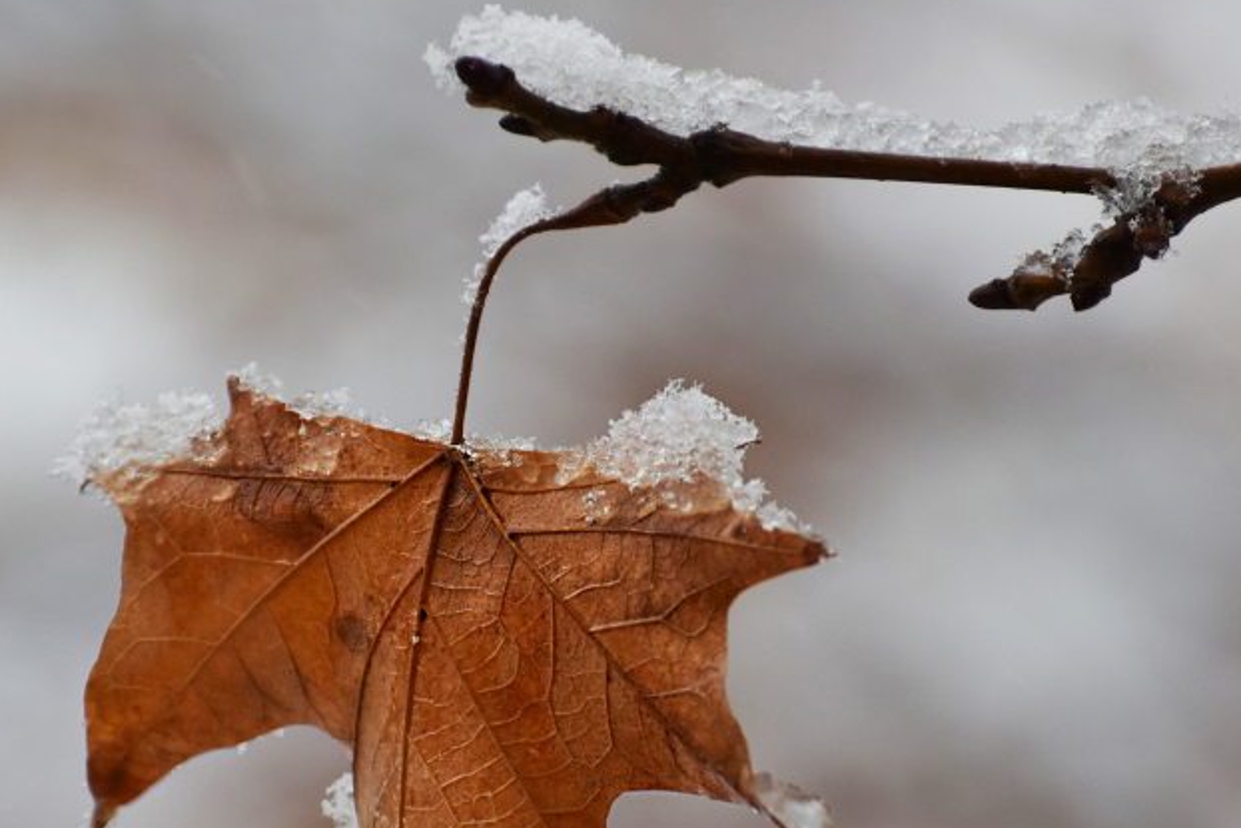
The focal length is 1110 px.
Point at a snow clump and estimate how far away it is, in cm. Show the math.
Pixel: (687, 449)
Edges: (613, 421), (811, 531)
Apparent size = √((811 - 613)² + (531 - 421)²) = 227 px
Physical size ≈ 2.9 cm
Distance from the camera = focal length · physical size / apparent size = 1110 · 2.9 / 227 = 14.2 cm
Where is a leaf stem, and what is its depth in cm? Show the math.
Pixel: (561, 222)
Edges: (449, 441), (621, 184)
Apparent size = √((621 - 449)² + (441 - 184)²) = 309 px
Physical size ≈ 3.7 cm
Distance from the camera = focal length · physical size / apparent size = 1110 · 3.7 / 309 = 13.3 cm
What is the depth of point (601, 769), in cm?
15.1
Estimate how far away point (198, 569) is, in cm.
15.2
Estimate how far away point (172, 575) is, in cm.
15.1
